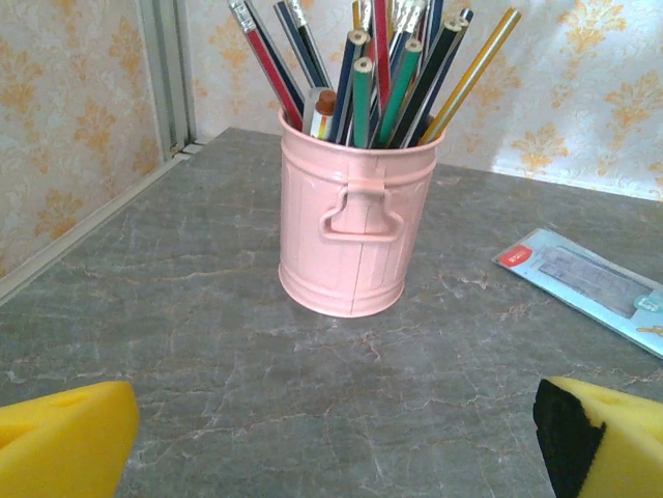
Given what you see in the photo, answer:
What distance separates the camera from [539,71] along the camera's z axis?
1.341ft

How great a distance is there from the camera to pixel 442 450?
19.7 cm

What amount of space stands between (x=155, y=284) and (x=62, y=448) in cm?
21.4

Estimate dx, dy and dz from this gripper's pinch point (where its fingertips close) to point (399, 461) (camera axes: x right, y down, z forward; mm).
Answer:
(33, 65, 97)

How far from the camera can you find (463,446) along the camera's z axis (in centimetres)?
19.9

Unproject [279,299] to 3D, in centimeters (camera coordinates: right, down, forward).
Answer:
(-3.2, 3.3, 27.3)

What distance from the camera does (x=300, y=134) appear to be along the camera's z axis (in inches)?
8.00

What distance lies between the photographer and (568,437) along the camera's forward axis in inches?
3.17

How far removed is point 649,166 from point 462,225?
9.47 inches

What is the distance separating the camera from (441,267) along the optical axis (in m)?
0.32

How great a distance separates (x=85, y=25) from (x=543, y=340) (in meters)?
0.44

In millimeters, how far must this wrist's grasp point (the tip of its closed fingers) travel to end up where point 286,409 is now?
126

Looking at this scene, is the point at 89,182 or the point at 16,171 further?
the point at 89,182

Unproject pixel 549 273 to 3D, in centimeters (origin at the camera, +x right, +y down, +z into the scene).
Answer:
(17.2, 1.8, 31.2)

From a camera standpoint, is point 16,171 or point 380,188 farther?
point 16,171

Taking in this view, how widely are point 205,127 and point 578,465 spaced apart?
1.730 feet

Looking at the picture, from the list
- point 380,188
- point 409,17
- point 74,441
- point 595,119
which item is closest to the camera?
point 74,441

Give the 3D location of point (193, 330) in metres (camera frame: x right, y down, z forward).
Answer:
(-0.080, 0.048, 0.245)

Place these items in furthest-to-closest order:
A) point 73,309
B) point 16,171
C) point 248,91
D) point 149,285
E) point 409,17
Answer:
point 248,91 > point 16,171 > point 149,285 > point 73,309 > point 409,17

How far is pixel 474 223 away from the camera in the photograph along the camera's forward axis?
14.71 inches

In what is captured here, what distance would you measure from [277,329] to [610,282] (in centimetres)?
25.3

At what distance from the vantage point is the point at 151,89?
44.7 centimetres

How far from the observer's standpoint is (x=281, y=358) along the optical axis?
234 millimetres

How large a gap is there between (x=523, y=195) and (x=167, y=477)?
40.9cm

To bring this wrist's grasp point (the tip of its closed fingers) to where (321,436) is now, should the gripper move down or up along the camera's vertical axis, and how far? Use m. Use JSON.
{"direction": "down", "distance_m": 0.056}

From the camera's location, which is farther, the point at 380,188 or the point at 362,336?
the point at 362,336

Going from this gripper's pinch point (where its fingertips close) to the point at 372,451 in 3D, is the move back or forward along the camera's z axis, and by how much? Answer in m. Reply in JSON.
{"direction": "forward", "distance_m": 0.100}
